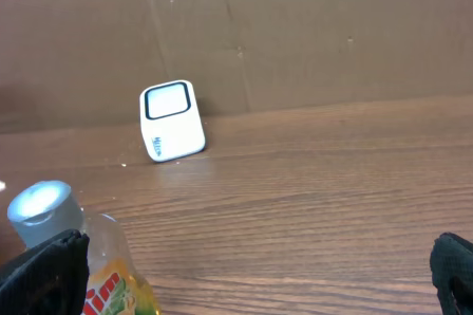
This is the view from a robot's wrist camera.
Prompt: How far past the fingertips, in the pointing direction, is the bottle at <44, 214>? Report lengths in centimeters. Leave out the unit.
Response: 7

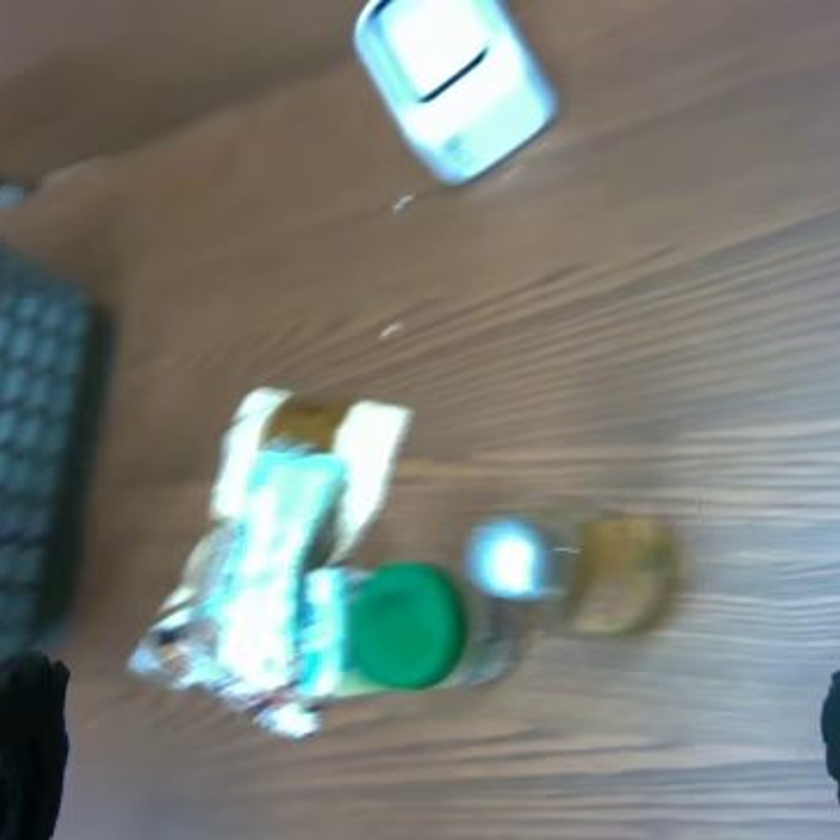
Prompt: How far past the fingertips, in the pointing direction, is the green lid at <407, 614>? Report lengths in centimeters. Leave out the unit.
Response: 24

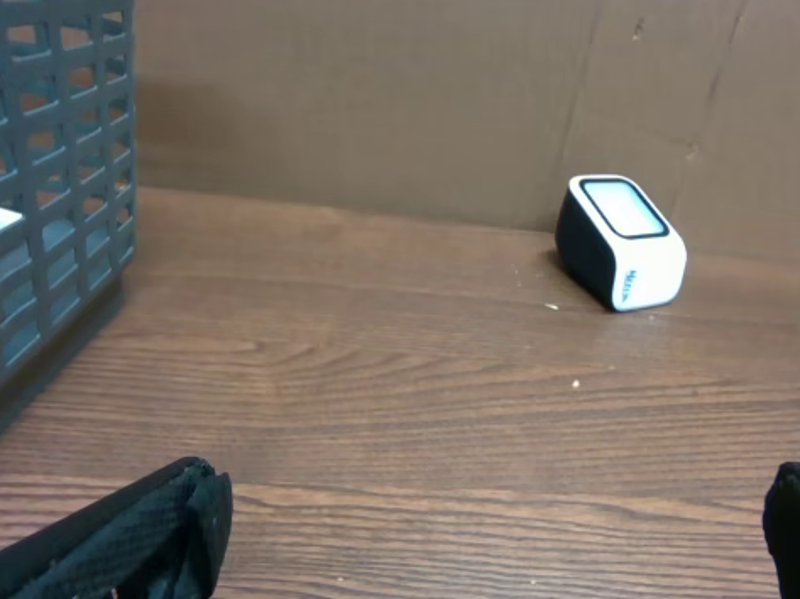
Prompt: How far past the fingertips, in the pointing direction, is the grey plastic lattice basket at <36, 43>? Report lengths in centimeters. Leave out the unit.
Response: 19

